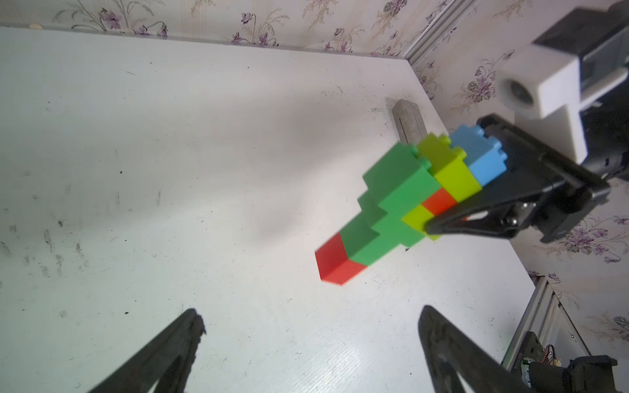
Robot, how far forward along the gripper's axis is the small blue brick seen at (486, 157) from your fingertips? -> Roughly 8.1 cm.
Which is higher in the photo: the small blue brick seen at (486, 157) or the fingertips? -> The small blue brick seen at (486, 157).
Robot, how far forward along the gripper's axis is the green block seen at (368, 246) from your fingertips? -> Roughly 9.1 cm.
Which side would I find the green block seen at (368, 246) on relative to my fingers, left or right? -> Right.
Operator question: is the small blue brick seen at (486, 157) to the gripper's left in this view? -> No.
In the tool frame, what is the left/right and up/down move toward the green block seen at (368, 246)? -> 5.0 cm to the right; 3.8 cm down.
